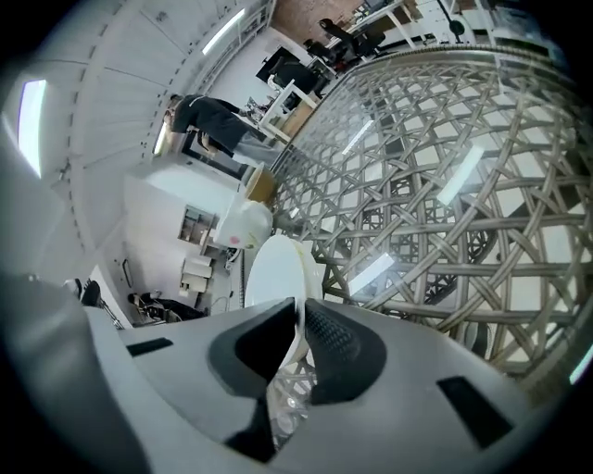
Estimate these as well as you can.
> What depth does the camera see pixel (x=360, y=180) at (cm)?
roughly 15.4 centimeters
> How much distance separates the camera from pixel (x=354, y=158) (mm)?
roughly 174 millimeters
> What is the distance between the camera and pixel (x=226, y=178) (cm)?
roughly 441.5 centimeters
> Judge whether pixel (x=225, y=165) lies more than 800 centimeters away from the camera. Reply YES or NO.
NO
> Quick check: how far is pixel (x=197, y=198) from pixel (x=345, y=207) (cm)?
roughly 351.5 centimeters
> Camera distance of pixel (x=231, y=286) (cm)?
roughly 259.8 centimeters
